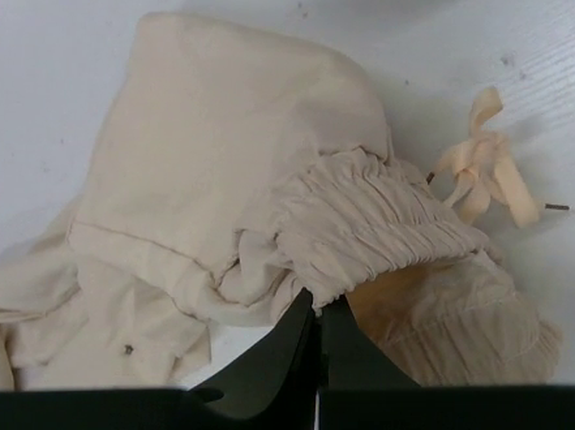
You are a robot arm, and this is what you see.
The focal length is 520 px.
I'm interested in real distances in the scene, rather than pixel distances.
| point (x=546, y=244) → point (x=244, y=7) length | 10 inches |
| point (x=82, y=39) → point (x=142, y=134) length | 7 inches |
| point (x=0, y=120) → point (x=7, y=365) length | 10 inches |
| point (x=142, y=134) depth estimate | 14 inches |
